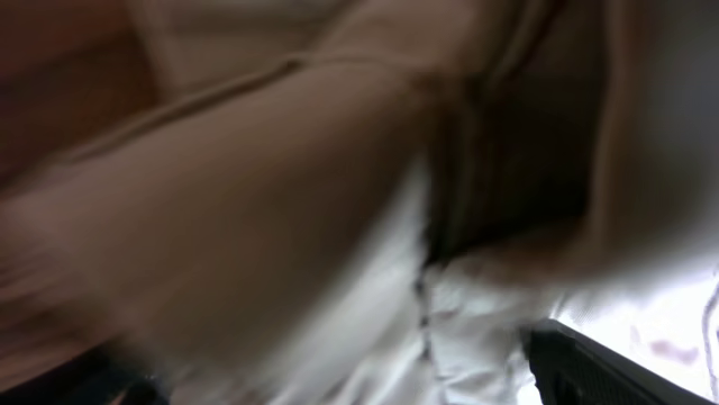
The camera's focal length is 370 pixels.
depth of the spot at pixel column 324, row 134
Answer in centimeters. Estimated at 9 cm.
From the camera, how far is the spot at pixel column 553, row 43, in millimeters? Its depth is about 98 mm.
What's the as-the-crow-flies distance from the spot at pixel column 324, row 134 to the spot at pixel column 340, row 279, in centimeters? approx 4 cm
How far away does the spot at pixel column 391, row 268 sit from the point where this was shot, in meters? Around 0.10 m.
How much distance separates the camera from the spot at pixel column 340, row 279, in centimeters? I'd estimate 10 cm.
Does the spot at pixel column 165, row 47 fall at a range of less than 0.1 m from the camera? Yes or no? yes
